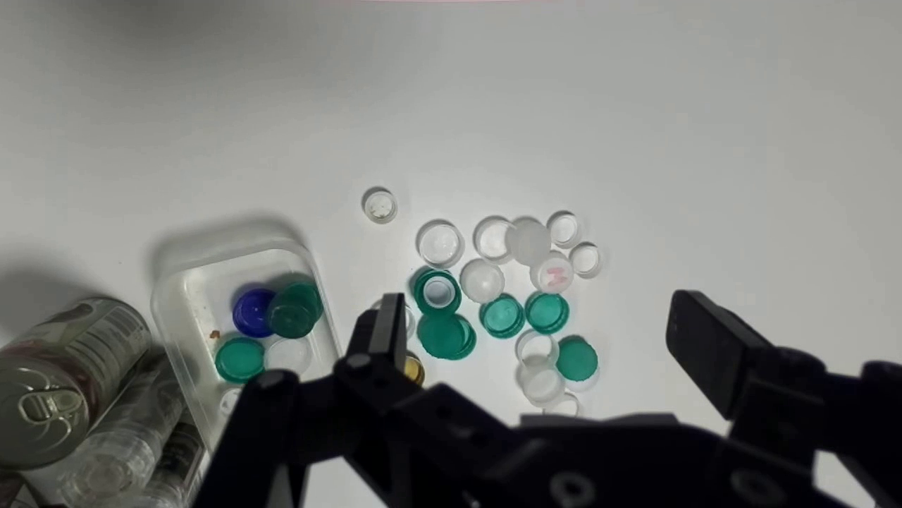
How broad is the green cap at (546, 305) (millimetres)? 42
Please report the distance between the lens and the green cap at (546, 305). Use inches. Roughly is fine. 18
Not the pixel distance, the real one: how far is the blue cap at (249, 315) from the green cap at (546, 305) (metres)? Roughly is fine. 0.26
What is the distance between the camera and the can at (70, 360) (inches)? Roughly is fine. 12
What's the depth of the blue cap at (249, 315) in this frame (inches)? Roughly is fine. 15
